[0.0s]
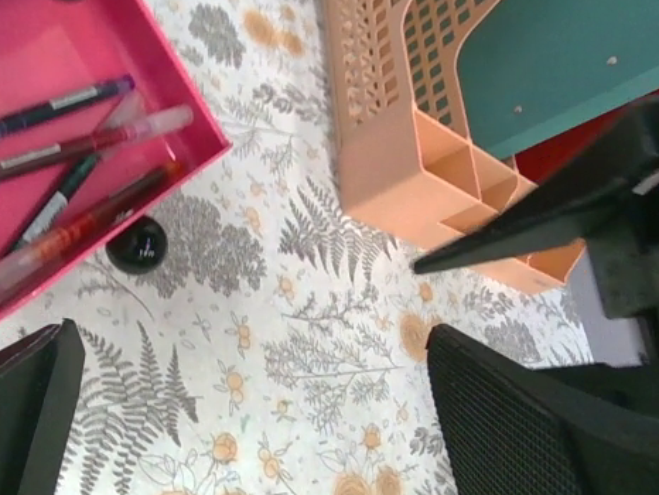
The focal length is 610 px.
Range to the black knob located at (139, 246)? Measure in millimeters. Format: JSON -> {"answer_mm": 290}
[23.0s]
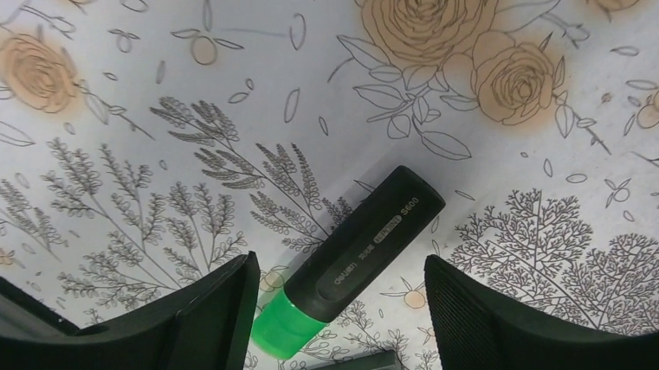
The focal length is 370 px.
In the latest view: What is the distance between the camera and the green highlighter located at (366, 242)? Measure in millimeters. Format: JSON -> {"answer_mm": 144}
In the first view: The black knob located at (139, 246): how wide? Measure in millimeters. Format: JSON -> {"answer_mm": 28}
